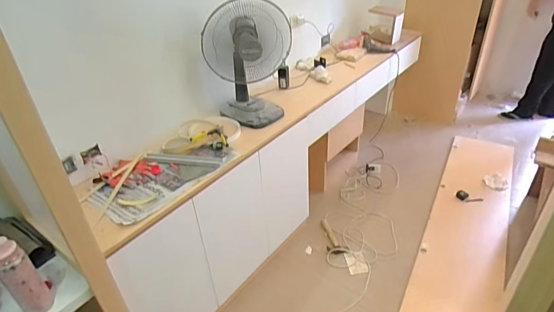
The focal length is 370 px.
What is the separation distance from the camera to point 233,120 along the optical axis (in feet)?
6.171

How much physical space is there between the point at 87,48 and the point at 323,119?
1.273m

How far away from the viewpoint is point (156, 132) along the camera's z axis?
1865mm

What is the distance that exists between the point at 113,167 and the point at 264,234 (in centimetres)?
84.2

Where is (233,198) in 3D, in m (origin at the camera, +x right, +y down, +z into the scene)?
(-0.201, 0.200, 1.731)

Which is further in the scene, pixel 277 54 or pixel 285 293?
pixel 285 293

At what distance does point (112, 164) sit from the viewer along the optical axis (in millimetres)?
1578

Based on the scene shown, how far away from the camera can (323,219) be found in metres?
2.479

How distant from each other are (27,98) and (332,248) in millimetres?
1819

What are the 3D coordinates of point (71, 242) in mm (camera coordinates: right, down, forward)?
(-576, 244, 1049)

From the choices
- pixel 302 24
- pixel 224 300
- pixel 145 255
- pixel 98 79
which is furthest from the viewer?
pixel 302 24

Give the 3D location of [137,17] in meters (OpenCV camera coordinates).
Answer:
(-0.623, -0.621, 1.667)

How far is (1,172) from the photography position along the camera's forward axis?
128.8cm

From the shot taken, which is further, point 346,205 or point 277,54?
point 346,205

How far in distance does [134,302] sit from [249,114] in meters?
0.984

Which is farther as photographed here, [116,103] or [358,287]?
[358,287]

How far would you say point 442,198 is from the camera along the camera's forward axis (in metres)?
2.601

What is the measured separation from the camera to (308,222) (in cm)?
247.0

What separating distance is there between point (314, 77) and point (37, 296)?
69.09 inches

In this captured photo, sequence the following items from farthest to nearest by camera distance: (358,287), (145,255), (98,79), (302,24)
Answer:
(302,24)
(358,287)
(98,79)
(145,255)

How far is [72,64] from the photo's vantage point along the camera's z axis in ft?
5.045

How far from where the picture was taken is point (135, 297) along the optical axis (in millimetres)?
1488

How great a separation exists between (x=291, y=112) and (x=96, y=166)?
0.980m
